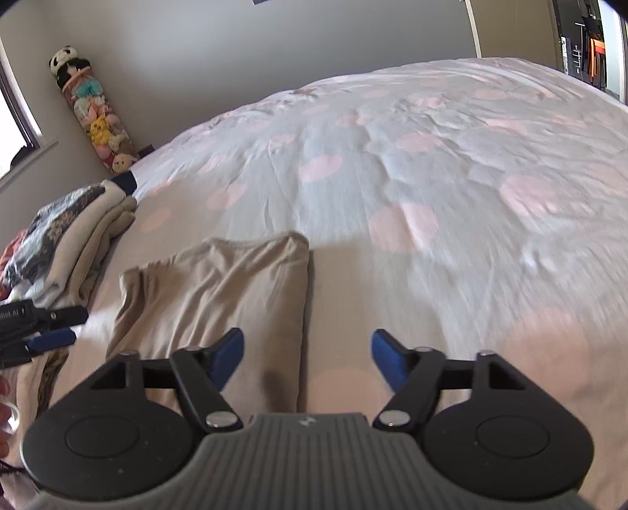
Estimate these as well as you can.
I want to know how far the spot at <94, 172> is from the dotted bed near <432, 176>.
a. 156.8 inches
b. 47.5 inches
c. 86.3 inches
Answer: c.
How far away does the dotted bed near <432, 176> sit from the point where this was shot?
a. 4.5 inches
b. 7.5 inches
c. 12.4 inches
d. 2.7 inches
Answer: c.
The folded beige garment near <220, 298> vs the spot at <480, 289>: is the first one farther from the camera?
a. No
b. Yes
Answer: b.
Can you tell me which is farther away, the spot at <484, 438> or the spot at <369, 276>?
a. the spot at <484, 438>
b. the spot at <369, 276>
Answer: b.
Where along the depth axis is the spot at <521, 122>, counting from the camera?
a. 29.3 inches
b. 6.2 inches
c. 13.5 inches
d. 63.8 inches
Answer: c.
Let me know the depth of the spot at <229, 266>.
a. 24.0 inches
b. 51.5 inches
c. 11.2 inches
Answer: c.
How far back from the lens is the spot at <94, 172>?
a. 99.4 inches
b. 63.7 inches
Answer: b.
Please report the distance between the lens and the spot at <96, 241>.
a. 16.4 inches
b. 8.0 inches
c. 33.6 inches
Answer: a.
